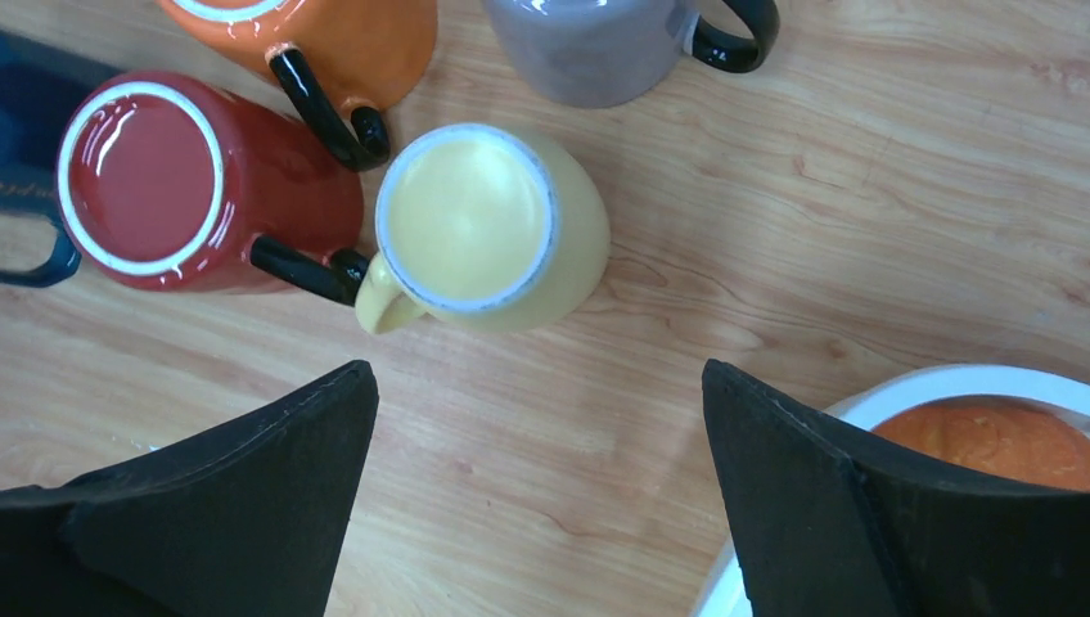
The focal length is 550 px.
The handle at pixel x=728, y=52 is the target; the vertical direction the red mug at pixel x=206, y=192 needs to travel in the image is up.
Along the image's vertical axis, the red mug at pixel x=206, y=192 is displaced from the blue mug at pixel x=50, y=77 in this direction: down.
from the camera's view, the red mug at pixel x=206, y=192 is, relative to the handle, on the left.
To reach the handle, the blue mug at pixel x=50, y=77 would have to move horizontally in the image, toward the right.
